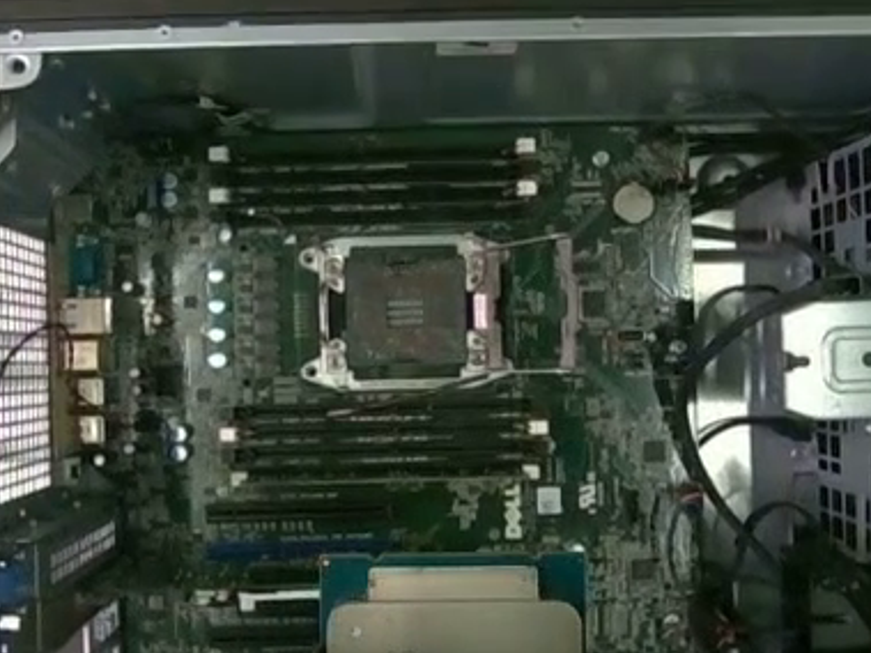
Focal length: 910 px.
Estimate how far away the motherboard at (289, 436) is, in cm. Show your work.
Physical size ~ 29.2 cm
Edges: (61, 442), (663, 428)
Size in the image = sqrt((663 - 61)**2 + (442 - 428)**2) = 602 px
Distance from the camera = focal length * physical size / size in the image = 910 * 29.2 / 602 = 44.1 cm
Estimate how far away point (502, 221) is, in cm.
45.2
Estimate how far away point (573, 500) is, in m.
0.451
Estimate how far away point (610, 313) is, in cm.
45.3
